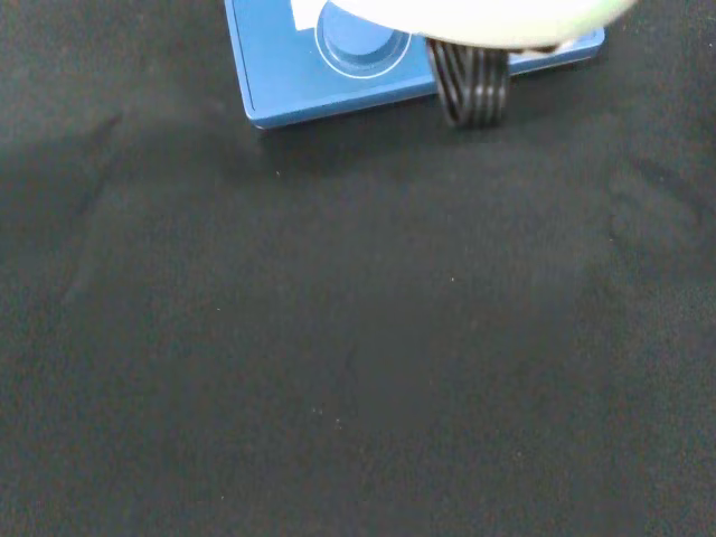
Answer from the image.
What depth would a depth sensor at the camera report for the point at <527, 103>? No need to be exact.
32 cm
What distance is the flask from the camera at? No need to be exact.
I can't answer that: there isn't a flask in the photo.
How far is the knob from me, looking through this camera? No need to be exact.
30 cm
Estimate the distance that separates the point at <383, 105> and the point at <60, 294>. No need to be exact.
17 cm
